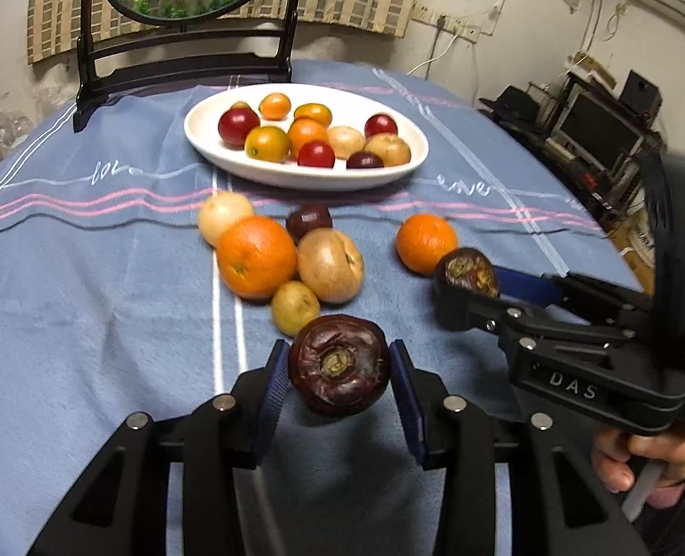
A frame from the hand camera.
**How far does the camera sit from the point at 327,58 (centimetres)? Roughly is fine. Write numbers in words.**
Ninety-one centimetres.

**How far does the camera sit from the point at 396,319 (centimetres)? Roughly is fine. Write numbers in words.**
Eighteen centimetres.

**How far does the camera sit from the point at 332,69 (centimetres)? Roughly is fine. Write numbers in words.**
Fifty-one centimetres.

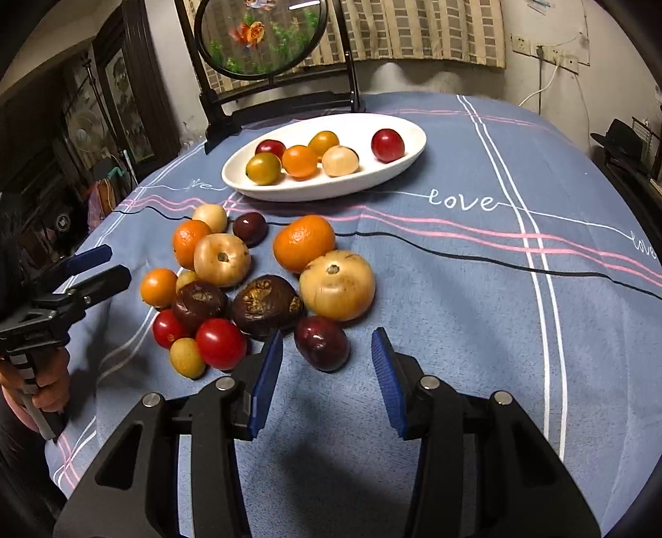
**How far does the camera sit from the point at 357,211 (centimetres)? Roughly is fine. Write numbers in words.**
Twenty-two centimetres.

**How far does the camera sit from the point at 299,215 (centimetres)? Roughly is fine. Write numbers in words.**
Twenty-four centimetres.

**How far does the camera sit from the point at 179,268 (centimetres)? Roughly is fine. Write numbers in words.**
Twenty-three centimetres.

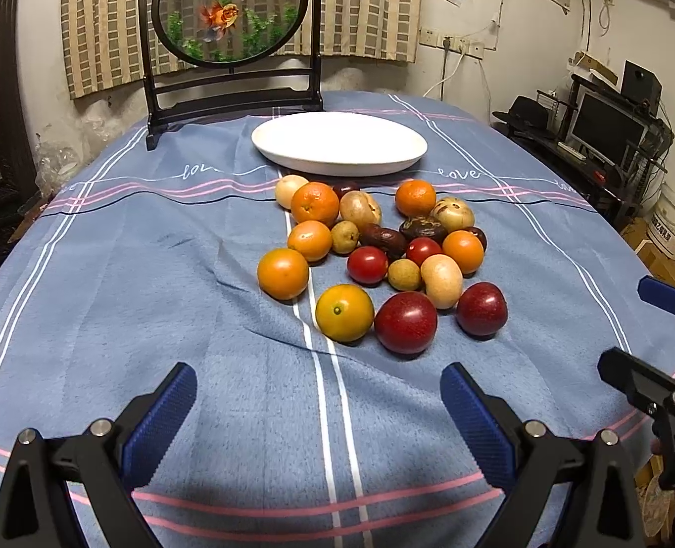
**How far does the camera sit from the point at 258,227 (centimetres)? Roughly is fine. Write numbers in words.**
Twenty-nine centimetres.

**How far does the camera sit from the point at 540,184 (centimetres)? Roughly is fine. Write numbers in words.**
Forty-two centimetres.

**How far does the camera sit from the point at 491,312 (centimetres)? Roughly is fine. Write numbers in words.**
Nineteen centimetres.

